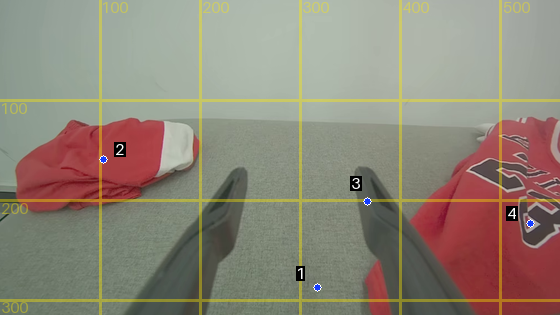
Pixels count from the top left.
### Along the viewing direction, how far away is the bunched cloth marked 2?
~11.5 inches

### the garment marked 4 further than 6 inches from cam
yep

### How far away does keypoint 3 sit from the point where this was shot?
~3.5 inches

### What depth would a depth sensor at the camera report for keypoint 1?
~7.9 inches

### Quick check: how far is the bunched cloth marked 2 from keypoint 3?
~11.6 inches

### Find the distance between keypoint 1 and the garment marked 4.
~7.5 inches

